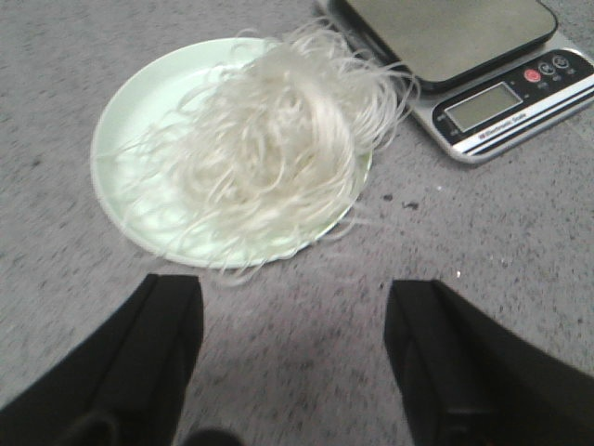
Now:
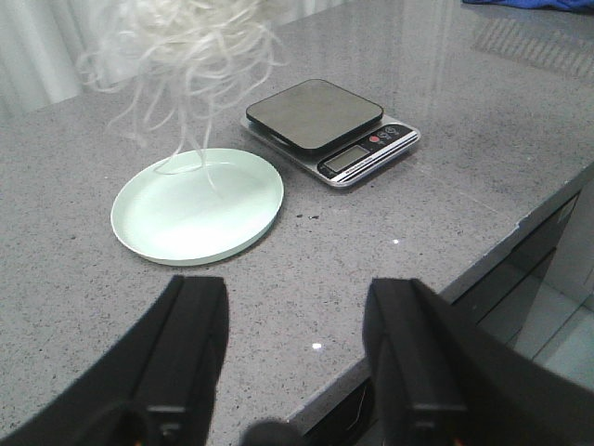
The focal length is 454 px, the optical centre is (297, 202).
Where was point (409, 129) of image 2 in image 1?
[592, 68]
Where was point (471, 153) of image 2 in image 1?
out of view
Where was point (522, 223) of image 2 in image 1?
out of view
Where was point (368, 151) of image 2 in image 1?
[520, 100]
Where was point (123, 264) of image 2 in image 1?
[107, 231]
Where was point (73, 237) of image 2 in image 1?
[37, 162]
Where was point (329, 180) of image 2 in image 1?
[450, 147]
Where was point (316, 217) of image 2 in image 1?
[413, 206]
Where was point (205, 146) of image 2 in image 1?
[254, 28]
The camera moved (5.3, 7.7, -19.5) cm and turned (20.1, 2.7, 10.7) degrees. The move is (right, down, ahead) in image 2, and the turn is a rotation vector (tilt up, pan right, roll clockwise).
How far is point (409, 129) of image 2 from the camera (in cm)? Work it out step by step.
Same point in image 1: (592, 68)
Lens distortion: small
Corrected for the turn = (592, 68) rotated by (-20.1, -2.7, -10.7) degrees = (534, 186)
Disparity in x = 534 - 409 = 125 px
Pixels from centre = 534 - 297 = 237 px
Depth = (focal length * move right - pixels from centre * move ahead) / disparity = (454 * 5.3 - 237 * (-19.5)) / 125 = (2406.2 - (-4621.5)) / 125 = 7027.7 / 125 = 56.2 cm
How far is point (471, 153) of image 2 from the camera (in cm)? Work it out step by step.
Same point in image 1: out of view, so can't triangulate
Estimated depth ~ 55.0 cm
